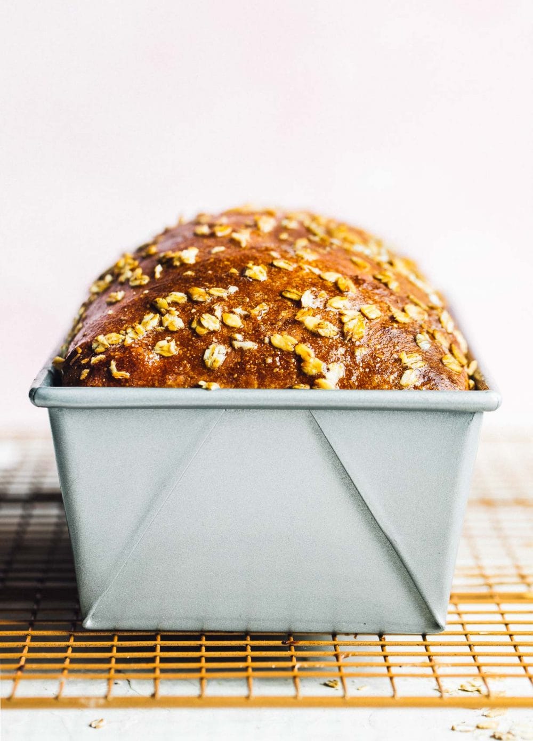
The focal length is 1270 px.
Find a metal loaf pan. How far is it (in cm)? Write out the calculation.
Position in the image: (263, 505)
Edge pixels: (63, 498), (463, 509)
Apparent size = √((463 − 63)² + (509 − 498)²) = 400 px
Actual size ≈ 11.1 cm
Depth = focal length × actual size / apparent size = 1270 × 11.1 / 400 = 35.2 cm
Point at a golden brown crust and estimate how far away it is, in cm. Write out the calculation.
Position in the image: (265, 312)
Edge pixels: (81, 309), (449, 315)
Apparent size = √((449 − 81)² + (315 − 309)²) = 368 px
Actual size ≈ 10.7 cm
Depth = focal length × actual size / apparent size = 1270 × 10.7 / 368 = 36.9 cm
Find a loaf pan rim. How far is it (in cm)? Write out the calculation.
Position in the image: (255, 396)
Edge pixels: (32, 396), (500, 400)
Apparent size = √((500 − 32)² + (400 − 396)²) = 468 px
Actual size ≈ 12.3 cm
Depth = focal length × actual size / apparent size = 1270 × 12.3 / 468 = 33.4 cm
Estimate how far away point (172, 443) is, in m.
0.34
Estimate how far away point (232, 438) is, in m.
0.34
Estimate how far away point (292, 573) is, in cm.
35.9
